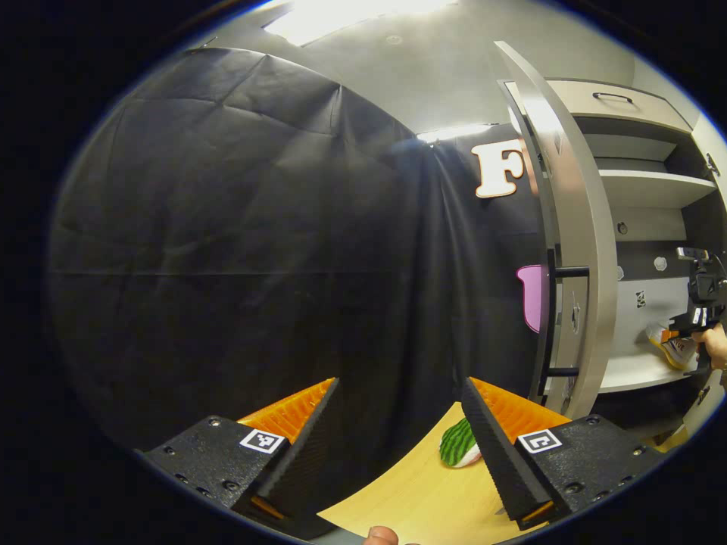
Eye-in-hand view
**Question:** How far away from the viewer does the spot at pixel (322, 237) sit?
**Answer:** 57.0 cm

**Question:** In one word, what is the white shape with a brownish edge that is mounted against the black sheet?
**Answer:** Letter

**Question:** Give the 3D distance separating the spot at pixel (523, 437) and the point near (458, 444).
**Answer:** 78.6 cm

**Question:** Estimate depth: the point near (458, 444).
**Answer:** 54.9 cm

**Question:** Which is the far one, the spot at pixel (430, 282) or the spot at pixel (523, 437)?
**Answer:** the spot at pixel (430, 282)

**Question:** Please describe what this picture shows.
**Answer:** A fisheye view shows two black and orange gripper jaws before a black sheet, with a wooden-coloured surface below and an open cabinet on the right into which another gripper is reaching.

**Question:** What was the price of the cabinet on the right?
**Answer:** The photo cannot show that.

